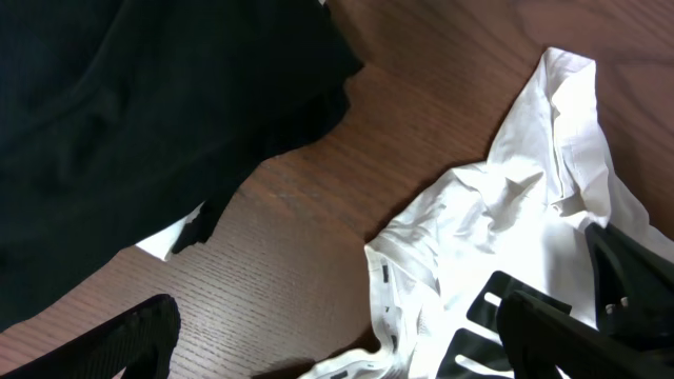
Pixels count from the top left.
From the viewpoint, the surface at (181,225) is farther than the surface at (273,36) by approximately four centimetres.
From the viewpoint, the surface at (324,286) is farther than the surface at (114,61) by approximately nine centimetres.
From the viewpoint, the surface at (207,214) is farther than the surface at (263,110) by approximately six centimetres.
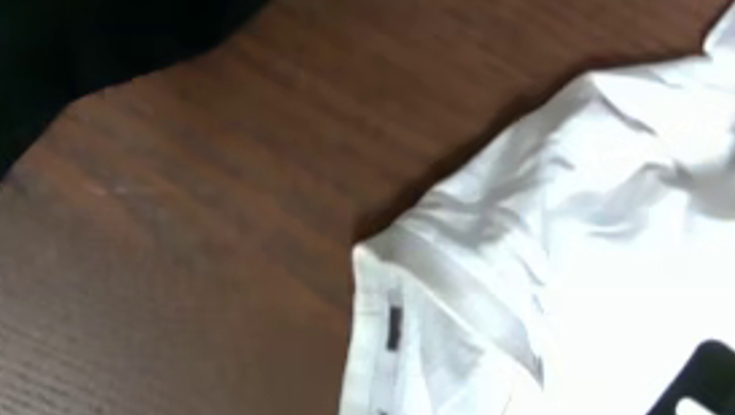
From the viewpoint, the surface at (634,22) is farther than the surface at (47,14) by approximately twelve centimetres.
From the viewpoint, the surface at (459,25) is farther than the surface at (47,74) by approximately six centimetres.
